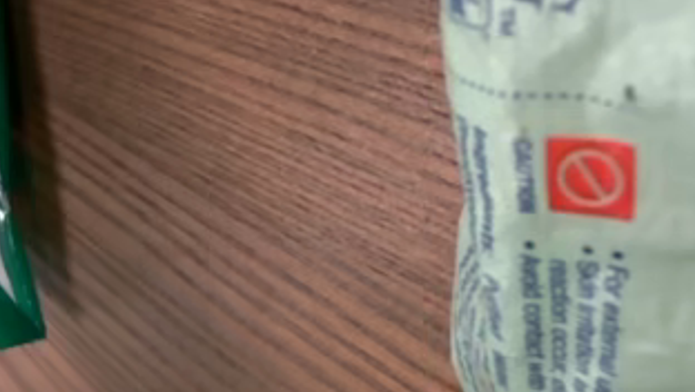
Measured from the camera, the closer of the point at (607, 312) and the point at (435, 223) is the point at (607, 312).
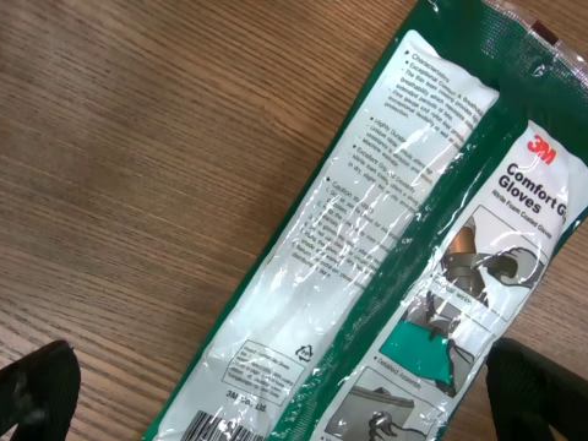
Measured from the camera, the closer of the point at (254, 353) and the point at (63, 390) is the point at (63, 390).
